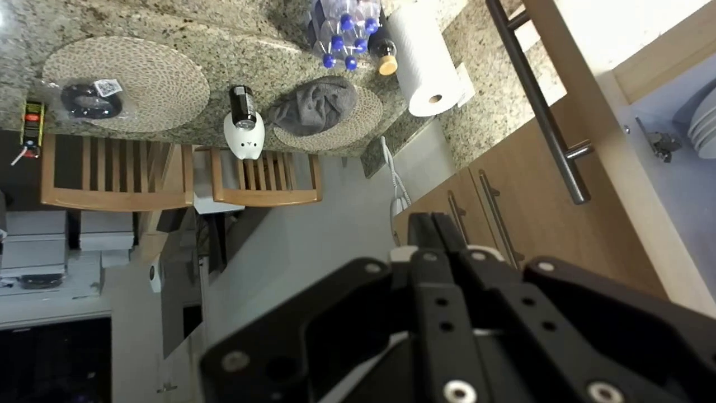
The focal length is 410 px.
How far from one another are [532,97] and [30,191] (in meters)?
3.503

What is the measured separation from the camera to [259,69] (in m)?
1.102

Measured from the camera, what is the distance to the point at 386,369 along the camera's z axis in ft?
0.283

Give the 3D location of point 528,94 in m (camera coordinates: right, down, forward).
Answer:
(0.135, -0.087, 0.331)

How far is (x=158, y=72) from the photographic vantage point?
1.018 meters

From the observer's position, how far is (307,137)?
4.736 feet

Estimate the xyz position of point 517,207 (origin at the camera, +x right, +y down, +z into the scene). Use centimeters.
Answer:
(28.2, 1.0, 74.0)

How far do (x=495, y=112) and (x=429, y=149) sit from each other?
28.8cm

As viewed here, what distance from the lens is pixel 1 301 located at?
10.656ft

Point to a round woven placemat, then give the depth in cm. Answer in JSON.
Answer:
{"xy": [369, 121], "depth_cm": 144.8}

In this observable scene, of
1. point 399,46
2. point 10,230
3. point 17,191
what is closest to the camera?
point 399,46

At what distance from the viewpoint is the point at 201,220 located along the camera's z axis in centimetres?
292.6

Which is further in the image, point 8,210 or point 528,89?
point 8,210

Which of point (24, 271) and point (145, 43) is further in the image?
point (24, 271)

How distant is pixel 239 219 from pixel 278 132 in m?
1.705

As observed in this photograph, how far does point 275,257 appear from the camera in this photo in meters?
2.412

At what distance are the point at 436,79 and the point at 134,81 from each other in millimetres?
767

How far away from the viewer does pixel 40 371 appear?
10.425 ft
